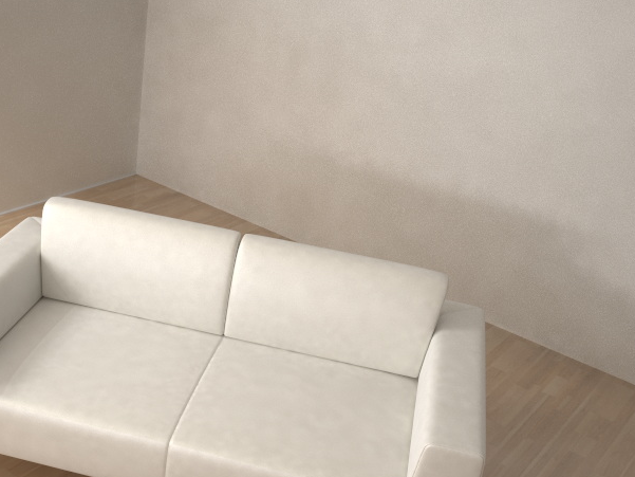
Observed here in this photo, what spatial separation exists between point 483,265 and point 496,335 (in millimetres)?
325

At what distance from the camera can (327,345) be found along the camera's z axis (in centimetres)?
323

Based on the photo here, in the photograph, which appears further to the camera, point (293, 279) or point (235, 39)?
point (235, 39)

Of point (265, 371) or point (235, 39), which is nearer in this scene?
point (265, 371)

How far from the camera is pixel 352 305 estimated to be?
3.18 meters

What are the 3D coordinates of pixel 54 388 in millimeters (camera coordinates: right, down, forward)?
(-813, 461, 2873)

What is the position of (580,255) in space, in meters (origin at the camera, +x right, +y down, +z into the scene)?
(1.15, 0.07, 4.16)

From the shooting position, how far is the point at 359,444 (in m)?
2.84

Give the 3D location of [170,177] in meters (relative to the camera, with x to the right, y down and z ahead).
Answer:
(-0.88, -0.37, 5.47)

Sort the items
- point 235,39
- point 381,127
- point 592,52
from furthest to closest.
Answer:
point 235,39 > point 381,127 > point 592,52

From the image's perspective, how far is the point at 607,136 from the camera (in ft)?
12.9

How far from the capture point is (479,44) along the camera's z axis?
13.6 ft

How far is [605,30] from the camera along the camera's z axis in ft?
12.5

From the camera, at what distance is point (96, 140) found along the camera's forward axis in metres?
5.24

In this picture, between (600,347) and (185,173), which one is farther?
(185,173)

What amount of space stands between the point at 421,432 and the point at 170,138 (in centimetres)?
312

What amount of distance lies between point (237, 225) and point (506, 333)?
1.58 m

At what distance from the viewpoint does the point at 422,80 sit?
4347 mm

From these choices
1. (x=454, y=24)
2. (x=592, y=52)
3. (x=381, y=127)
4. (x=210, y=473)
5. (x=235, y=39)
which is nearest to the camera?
(x=210, y=473)

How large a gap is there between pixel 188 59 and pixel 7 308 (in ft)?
7.88

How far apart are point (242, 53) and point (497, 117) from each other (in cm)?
148

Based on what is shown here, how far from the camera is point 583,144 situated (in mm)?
4002

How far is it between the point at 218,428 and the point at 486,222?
1997 mm
